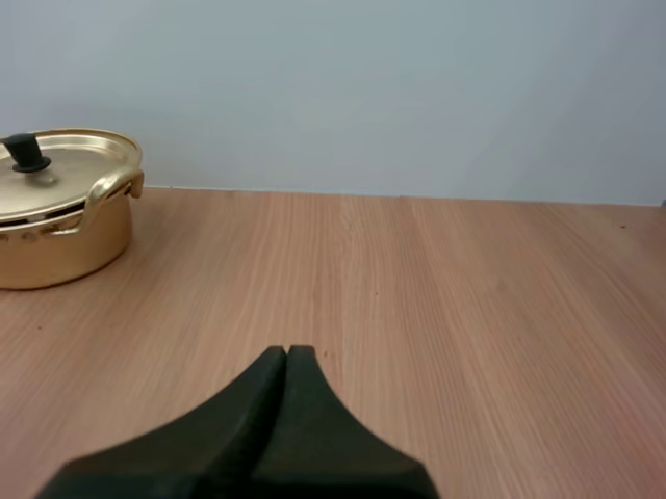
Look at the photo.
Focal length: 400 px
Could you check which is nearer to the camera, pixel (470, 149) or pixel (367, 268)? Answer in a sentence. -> Pixel (367, 268) is closer.
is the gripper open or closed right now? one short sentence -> The gripper looks closed, with its fingertips together.
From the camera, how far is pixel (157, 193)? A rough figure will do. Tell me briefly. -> Roughly 18 inches.
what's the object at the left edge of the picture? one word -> Pot
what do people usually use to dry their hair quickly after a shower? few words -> A hair dryer
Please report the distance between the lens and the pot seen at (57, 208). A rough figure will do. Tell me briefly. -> 11 inches.
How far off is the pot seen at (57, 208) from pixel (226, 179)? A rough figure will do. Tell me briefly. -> Looks like 8 inches.
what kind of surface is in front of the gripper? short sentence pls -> It's a light brown wood-grain tabletop.
